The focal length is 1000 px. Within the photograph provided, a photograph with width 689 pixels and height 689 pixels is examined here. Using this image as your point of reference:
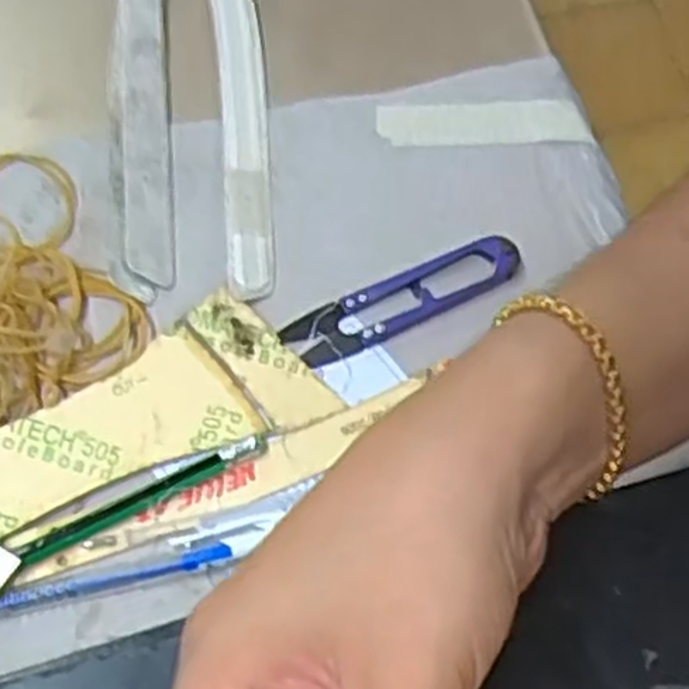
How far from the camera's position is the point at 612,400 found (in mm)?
240

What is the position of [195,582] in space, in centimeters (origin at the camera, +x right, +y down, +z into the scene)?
(-5.1, 8.2, 33.8)

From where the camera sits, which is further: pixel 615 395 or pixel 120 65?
pixel 120 65

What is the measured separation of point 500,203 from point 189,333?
0.134 meters

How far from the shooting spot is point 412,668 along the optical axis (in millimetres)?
200

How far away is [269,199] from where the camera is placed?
40.0cm

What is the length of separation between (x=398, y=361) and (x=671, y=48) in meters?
1.192

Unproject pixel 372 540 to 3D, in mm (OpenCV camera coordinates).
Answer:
(6, 40, 205)

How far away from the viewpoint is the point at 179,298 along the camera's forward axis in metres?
0.380

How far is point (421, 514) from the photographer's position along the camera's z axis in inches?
8.09

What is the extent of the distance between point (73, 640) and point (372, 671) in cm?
16.5

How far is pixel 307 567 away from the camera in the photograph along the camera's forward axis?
0.208 meters

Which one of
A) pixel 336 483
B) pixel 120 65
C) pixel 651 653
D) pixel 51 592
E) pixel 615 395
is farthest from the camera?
pixel 120 65

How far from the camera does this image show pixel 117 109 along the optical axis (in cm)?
40.7

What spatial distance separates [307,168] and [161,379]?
0.108 metres

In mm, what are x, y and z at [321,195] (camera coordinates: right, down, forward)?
(-9, -59, 400)

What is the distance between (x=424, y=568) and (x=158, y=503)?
164 mm

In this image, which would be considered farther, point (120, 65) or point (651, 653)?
point (120, 65)

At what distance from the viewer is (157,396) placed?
14.14 inches

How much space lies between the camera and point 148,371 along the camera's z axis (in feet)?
1.188

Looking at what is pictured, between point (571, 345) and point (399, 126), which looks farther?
point (399, 126)

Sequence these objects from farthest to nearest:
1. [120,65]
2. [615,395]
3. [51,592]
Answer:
[120,65]
[51,592]
[615,395]

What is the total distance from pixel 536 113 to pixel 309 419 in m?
0.163
